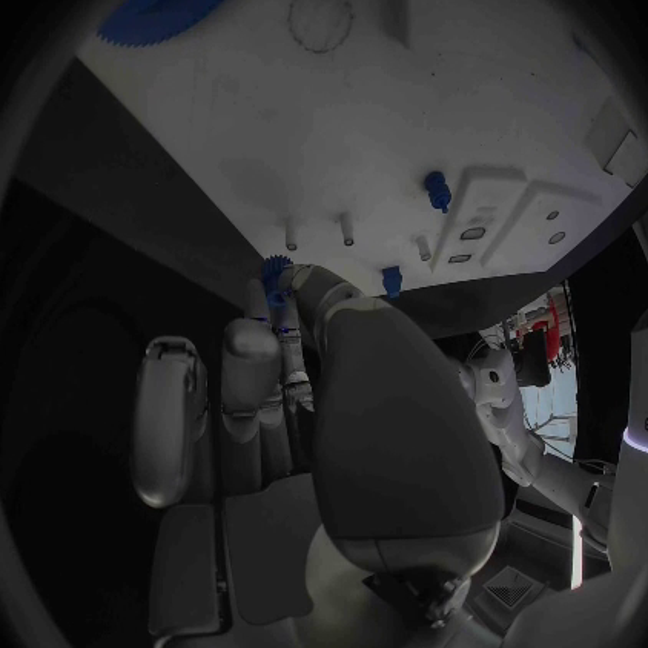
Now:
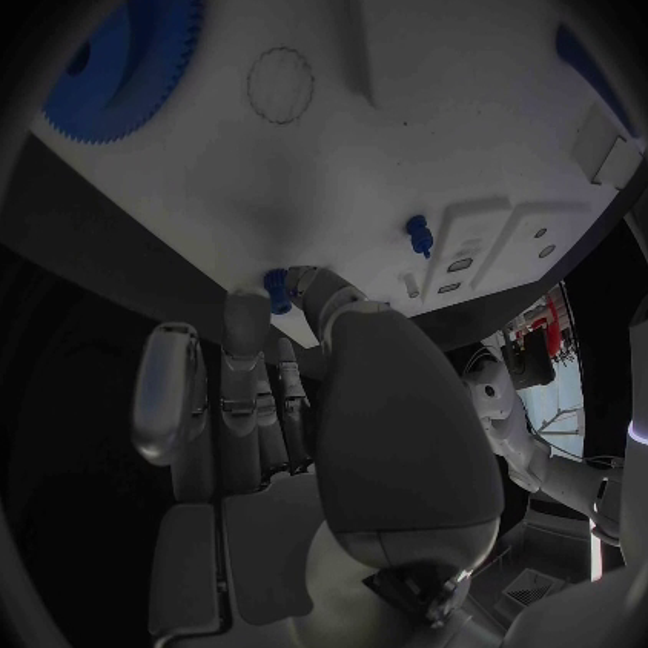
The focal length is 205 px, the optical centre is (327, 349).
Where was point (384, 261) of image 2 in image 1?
[400, 217]
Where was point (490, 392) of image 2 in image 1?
[494, 378]
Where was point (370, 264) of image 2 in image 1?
[386, 218]
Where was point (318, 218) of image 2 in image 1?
[340, 157]
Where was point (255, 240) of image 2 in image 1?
[274, 172]
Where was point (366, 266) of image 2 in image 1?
[381, 219]
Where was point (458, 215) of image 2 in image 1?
[476, 177]
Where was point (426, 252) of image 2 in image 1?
[444, 208]
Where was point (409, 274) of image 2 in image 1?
[422, 236]
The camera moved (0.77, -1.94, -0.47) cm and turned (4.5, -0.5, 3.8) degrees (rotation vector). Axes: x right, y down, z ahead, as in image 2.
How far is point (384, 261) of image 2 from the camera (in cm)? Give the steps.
Same point in image 1: (400, 217)
Lens distortion: too large to triangulate
Estimated depth: about 15.2 cm
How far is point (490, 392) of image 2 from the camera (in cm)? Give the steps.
Same point in image 1: (494, 378)
Lens distortion: too large to triangulate
Estimated depth: about 27.9 cm
